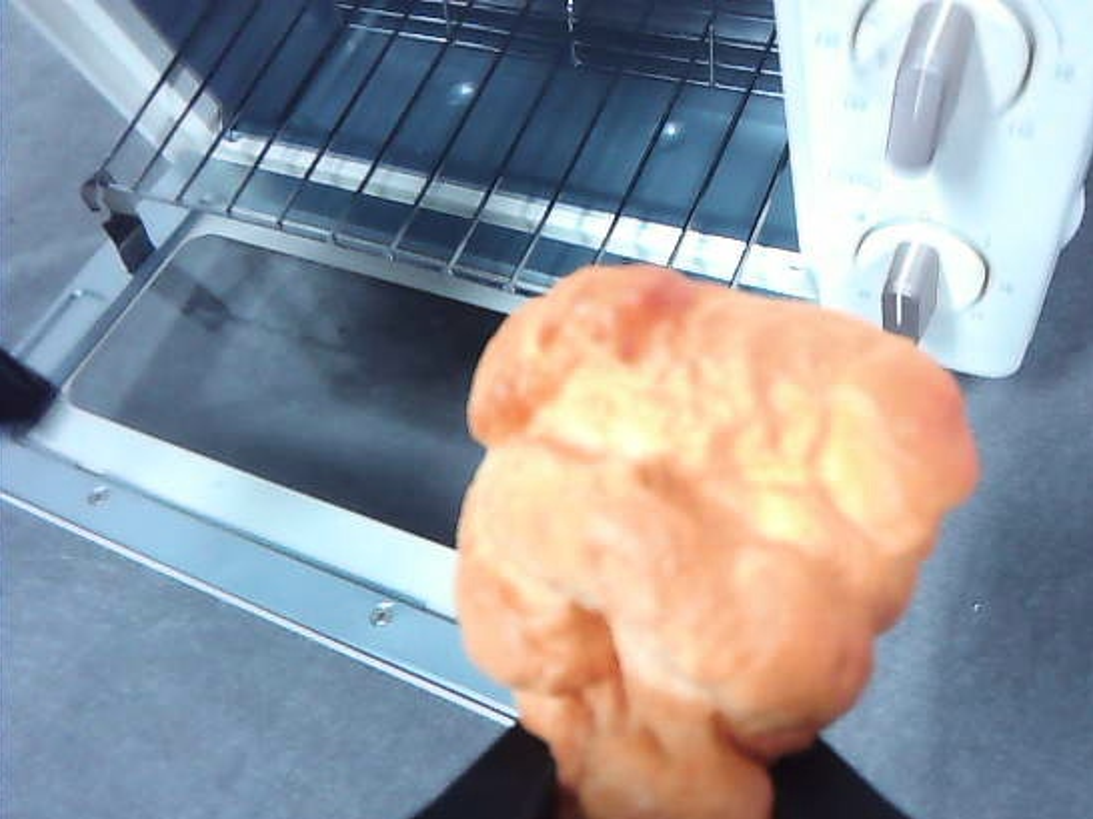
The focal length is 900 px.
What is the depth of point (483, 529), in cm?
8.6
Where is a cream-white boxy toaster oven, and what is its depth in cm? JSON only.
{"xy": [339, 185], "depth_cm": 39.0}
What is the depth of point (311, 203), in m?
0.405
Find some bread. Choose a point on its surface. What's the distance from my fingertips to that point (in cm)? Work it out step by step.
Where the fingertips would meet: at (661, 694), depth ≈ 12.3 cm
Bread: at (721, 475), depth ≈ 8.4 cm
Ahead = object depth − fingertip depth = 8.4 − 12.3 = -3.9 cm
Right of the fingertips ≈ 0.5 cm
Down from the fingertips ≈ -3.0 cm
Straight-line distance = √(ahead² + right² + down²) = √((-3.9)² + 0.5² + (-3.0)²) = 4.9 cm
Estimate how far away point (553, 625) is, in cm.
8.3
